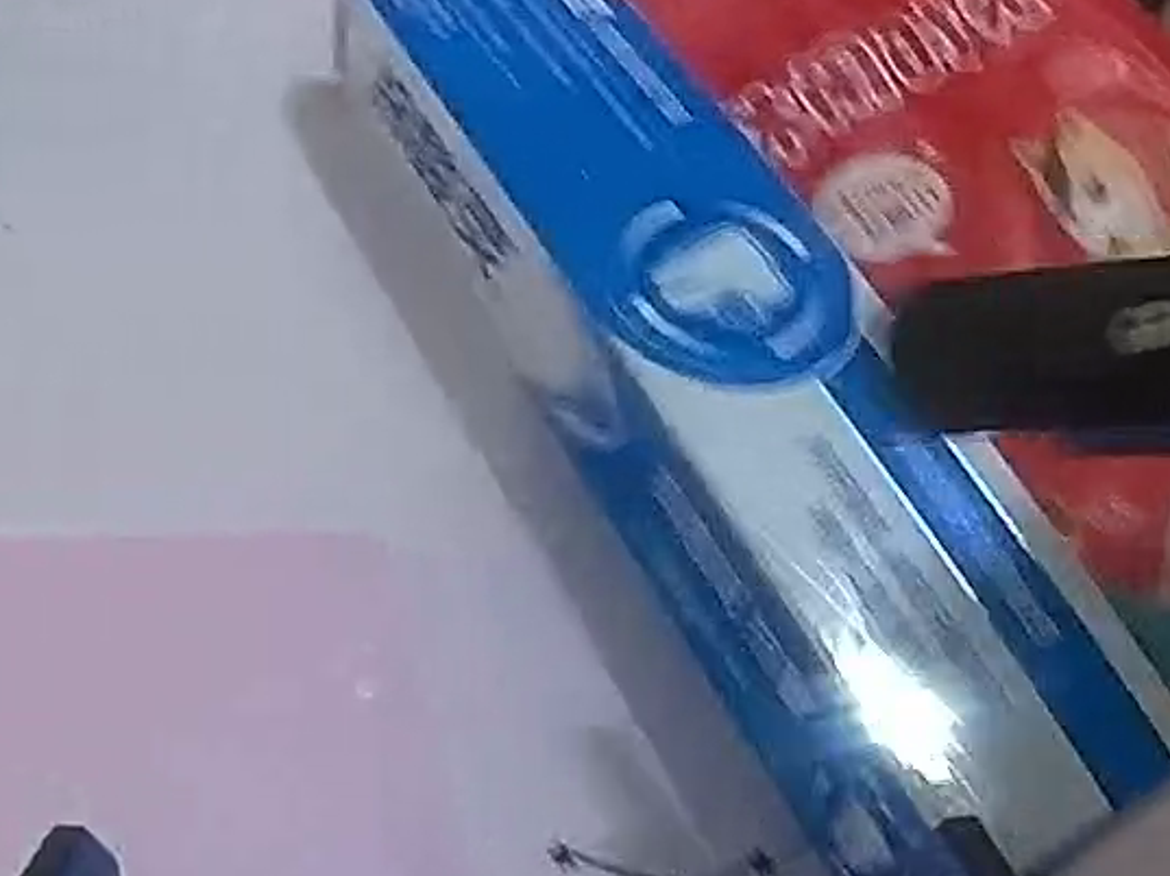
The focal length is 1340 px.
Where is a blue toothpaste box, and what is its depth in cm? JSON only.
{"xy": [918, 661], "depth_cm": 17.9}
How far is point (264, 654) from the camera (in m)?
0.185
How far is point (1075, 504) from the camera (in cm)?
24.5
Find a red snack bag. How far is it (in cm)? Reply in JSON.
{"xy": [966, 101], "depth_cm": 29.2}
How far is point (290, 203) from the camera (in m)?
0.247
